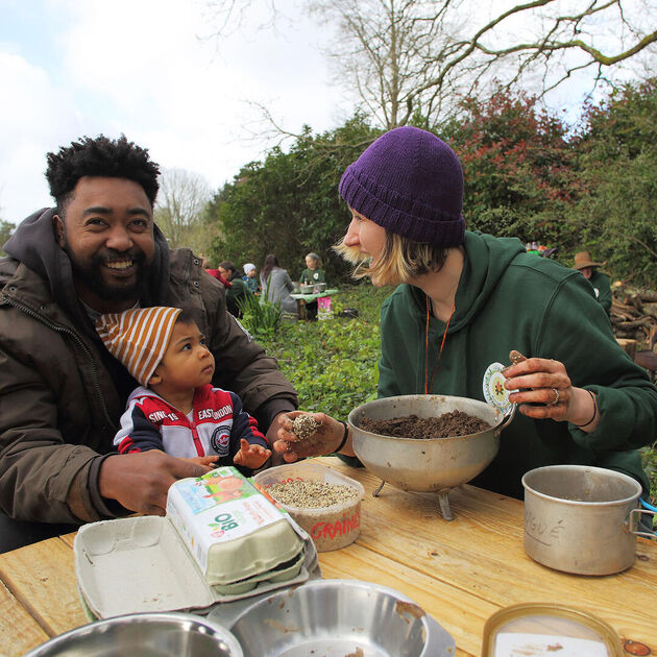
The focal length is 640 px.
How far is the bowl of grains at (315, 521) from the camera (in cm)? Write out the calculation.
Edges: (282, 465), (352, 543)
True size: about 25.3 cm
Apparent size = sqrt((352 - 282)^2 + (543 - 465)^2) = 105 px
Distance = focal length * true size / apparent size = 640 * 25.3 / 105 = 154.2 cm
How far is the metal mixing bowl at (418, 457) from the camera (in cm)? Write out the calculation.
Edges: (358, 406), (478, 475)
True size: about 32.3 cm
Apparent size = sqrt((478 - 358)^2 + (475 - 406)^2) = 138 px
Distance = focal length * true size / apparent size = 640 * 32.3 / 138 = 149.8 cm
